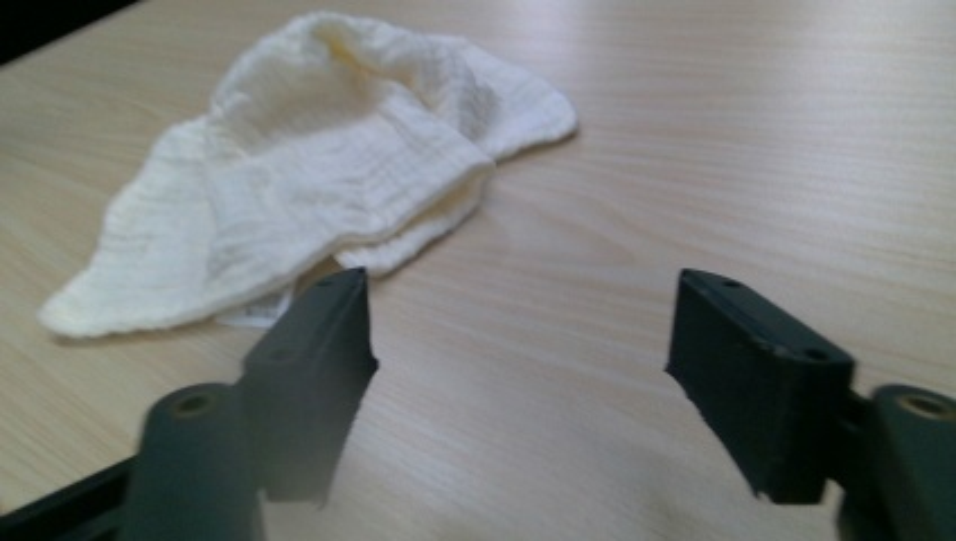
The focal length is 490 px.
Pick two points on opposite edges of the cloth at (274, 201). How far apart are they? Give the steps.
Physical size ≈ 24.1 cm
Edge pixels: (115, 333), (467, 43)
Size in the image = sqrt((467 - 115)^2 + (333 - 43)^2) = 456 px
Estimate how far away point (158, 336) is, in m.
0.184
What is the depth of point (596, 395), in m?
0.142
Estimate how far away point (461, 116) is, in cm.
22.7
